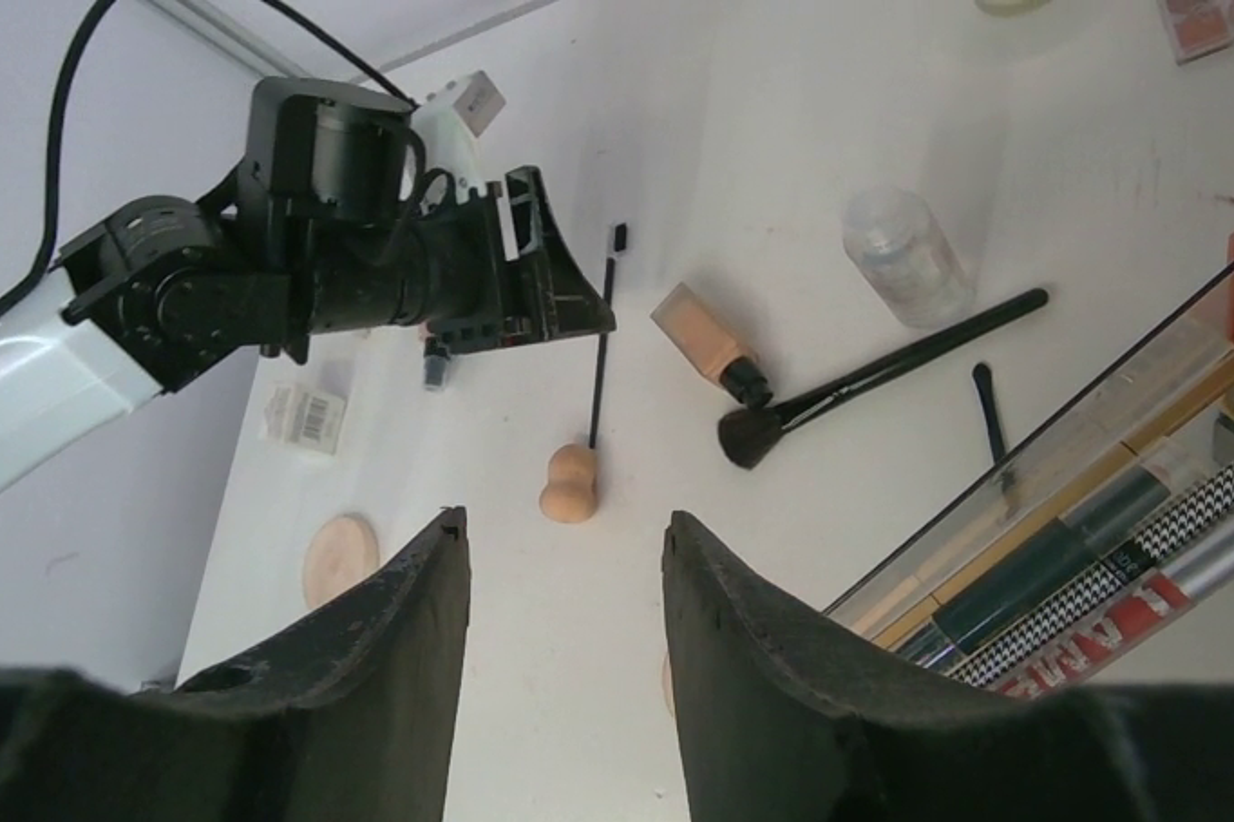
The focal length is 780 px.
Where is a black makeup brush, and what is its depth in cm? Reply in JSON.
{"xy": [751, 430], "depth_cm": 46.6}
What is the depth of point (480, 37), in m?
0.779
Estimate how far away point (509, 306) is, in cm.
44.2
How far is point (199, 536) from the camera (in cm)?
89.1
